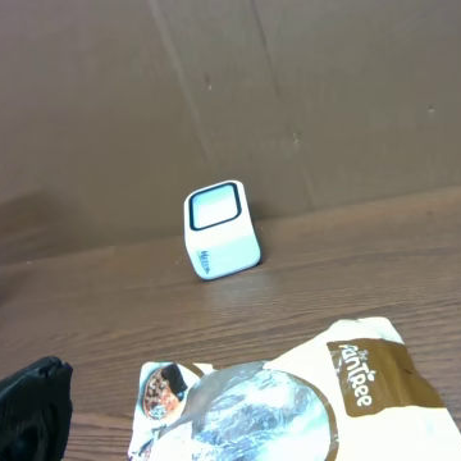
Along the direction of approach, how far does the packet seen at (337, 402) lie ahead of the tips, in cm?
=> 13.0 centimeters from the fingertips.
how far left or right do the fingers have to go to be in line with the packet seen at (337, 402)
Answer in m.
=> Estimate: 0.031 meters right.
